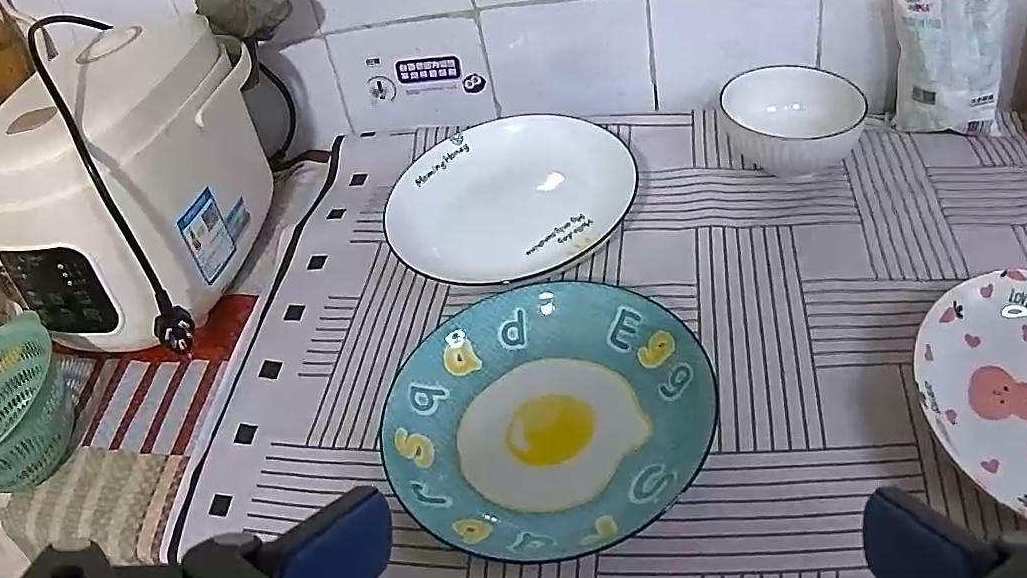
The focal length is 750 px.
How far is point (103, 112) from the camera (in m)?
0.42
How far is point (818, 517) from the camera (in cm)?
39.5
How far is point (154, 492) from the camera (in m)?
0.45
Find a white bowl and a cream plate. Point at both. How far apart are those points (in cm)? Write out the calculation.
White bowl: pixel (779, 101), depth ≈ 62.2 cm
Cream plate: pixel (508, 200), depth ≈ 61.0 cm
Offset across the image ≈ 24.8 cm
Depth offset = 62.2 − 61.0 = 1.2 cm
Total distance = √(offset across the image² + depth offset²) = √(24.8² + 1.2²) = 24.8 cm
